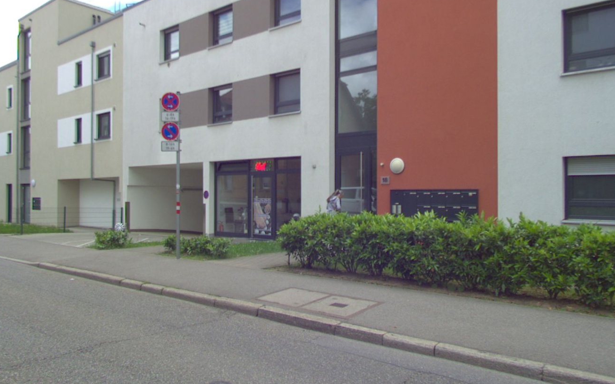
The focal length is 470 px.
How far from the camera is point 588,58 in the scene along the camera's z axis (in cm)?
1027

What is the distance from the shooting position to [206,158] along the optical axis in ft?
56.0

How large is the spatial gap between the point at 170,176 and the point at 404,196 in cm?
1320

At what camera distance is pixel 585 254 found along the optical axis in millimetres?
6161

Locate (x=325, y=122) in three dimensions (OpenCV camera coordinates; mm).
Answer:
(532, -1977, 13893)

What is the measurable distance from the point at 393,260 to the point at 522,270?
197cm

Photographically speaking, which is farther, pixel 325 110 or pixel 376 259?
pixel 325 110

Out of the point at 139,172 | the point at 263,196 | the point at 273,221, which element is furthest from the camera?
the point at 139,172

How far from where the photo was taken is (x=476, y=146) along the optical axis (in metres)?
11.3

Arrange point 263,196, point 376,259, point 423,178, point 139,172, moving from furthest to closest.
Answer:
point 139,172
point 263,196
point 423,178
point 376,259

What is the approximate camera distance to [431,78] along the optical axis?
1203cm

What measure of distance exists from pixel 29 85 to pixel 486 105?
2790 centimetres

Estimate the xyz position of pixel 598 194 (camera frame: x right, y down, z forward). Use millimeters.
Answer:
(5980, 35, 10180)

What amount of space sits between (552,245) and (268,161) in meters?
13.4

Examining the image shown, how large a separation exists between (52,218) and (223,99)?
43.3 ft

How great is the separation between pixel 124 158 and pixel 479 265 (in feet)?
57.0

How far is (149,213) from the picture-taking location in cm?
2122

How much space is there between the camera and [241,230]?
1768cm

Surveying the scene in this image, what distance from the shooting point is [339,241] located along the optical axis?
27.2 ft

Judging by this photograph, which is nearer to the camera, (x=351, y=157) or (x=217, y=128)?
(x=351, y=157)

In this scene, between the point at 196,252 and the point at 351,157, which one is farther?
the point at 351,157

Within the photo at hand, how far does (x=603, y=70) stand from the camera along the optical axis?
9.84m

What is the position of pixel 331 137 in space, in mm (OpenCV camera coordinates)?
(693, -1570, 13926)
